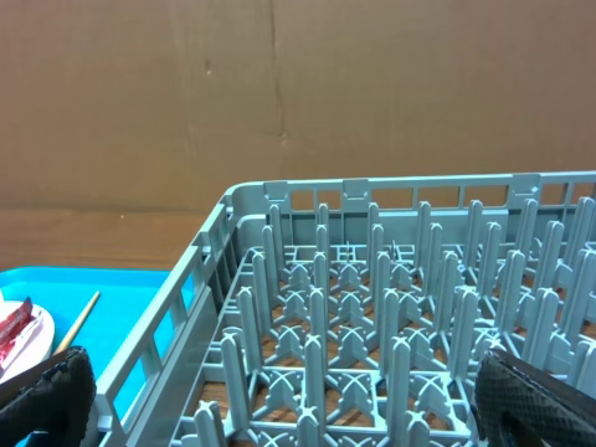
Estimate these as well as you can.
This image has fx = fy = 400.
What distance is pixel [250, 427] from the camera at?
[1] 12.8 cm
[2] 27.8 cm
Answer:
2
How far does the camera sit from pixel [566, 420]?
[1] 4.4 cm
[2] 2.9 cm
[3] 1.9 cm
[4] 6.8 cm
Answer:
4
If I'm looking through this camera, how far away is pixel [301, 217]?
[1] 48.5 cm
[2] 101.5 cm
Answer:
1
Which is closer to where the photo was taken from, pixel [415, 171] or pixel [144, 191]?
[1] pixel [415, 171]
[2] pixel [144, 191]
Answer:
1
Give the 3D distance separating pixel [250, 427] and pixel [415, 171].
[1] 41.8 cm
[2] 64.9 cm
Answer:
1
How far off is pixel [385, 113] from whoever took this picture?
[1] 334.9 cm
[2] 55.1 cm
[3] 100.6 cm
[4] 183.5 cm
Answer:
2
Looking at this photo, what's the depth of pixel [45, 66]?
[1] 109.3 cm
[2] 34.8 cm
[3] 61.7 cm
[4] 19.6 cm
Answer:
3
